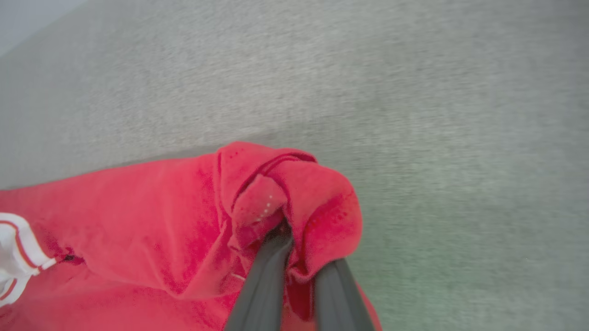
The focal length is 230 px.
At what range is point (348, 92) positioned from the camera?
0.455 ft

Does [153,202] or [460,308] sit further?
[153,202]

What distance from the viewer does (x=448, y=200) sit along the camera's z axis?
0.116 meters

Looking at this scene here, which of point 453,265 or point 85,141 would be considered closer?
point 453,265

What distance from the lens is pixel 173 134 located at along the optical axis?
0.561 ft

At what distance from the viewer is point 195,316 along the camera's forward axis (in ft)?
0.459

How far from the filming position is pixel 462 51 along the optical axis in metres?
0.126

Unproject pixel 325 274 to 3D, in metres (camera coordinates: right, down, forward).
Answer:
(0.009, 0.031, 0.064)

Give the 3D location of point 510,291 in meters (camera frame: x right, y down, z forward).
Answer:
(0.103, 0.060, 0.103)

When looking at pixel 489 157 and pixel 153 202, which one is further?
pixel 153 202

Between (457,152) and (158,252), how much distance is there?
18.4cm

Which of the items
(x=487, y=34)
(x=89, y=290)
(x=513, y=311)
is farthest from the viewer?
(x=89, y=290)

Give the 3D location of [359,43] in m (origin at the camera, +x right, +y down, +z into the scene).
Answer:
(0.041, -0.076, 0.142)

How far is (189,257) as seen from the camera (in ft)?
0.441

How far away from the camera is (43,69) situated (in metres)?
0.260

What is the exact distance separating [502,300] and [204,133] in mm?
194

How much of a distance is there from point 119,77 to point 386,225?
249 millimetres

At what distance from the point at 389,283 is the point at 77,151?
0.906ft

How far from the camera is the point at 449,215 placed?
0.114m

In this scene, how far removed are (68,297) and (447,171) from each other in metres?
0.288

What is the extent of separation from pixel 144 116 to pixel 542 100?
259mm

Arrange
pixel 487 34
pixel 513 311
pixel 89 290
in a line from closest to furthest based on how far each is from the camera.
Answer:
pixel 513 311 < pixel 487 34 < pixel 89 290

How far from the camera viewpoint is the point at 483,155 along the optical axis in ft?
0.374
